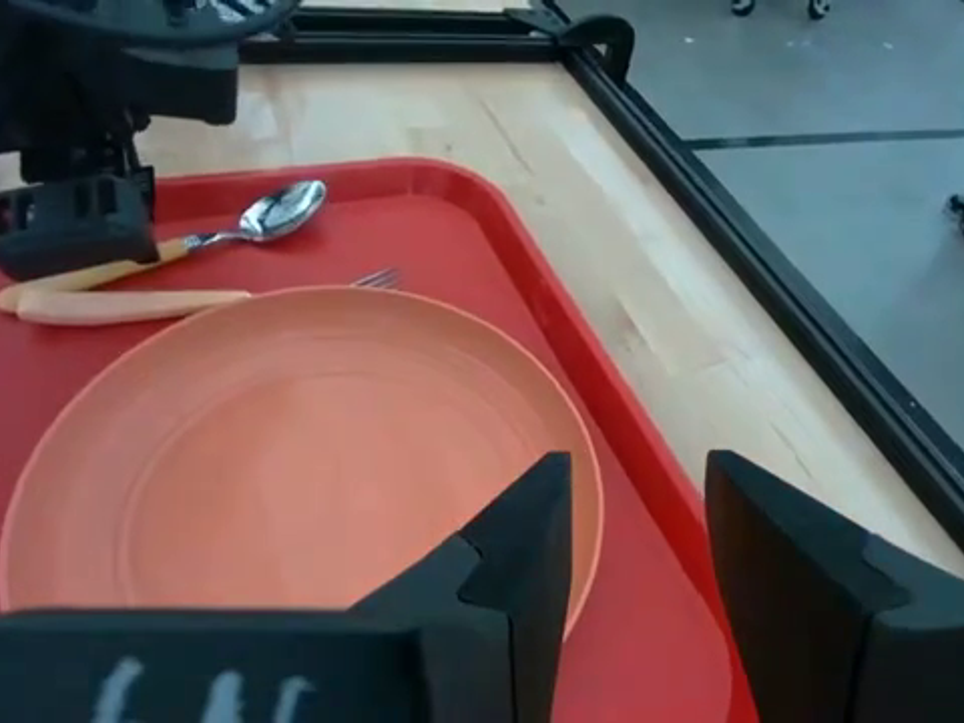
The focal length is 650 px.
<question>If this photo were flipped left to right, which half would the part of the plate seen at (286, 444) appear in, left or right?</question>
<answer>Right.</answer>
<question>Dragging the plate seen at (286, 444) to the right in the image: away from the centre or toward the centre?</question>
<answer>Toward the centre.</answer>
